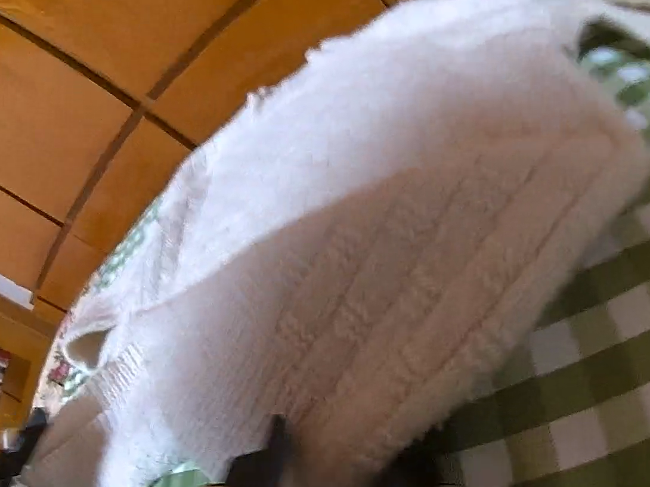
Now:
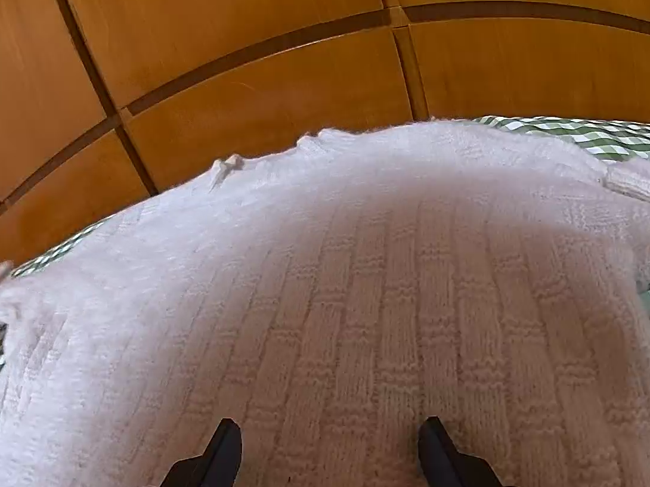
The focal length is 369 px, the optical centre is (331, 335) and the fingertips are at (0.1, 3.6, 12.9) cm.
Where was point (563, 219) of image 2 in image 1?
[504, 34]
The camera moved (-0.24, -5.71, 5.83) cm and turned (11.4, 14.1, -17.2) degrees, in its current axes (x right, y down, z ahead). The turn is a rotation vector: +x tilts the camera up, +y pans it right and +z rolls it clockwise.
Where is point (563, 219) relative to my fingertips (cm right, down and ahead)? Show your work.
In image 1: (504, 34)
Lens distortion: too large to triangulate
Depth by eye ≈ 15.1 cm
Right of the camera ≈ 11.6 cm
Down from the camera ≈ -5.8 cm
Offset = (right, down, depth) - fingertips = (11.6, -5.8, 15.1) - (0.1, 3.6, 12.9) = (11.5, -9.4, 2.2) cm
Between the fingers? no
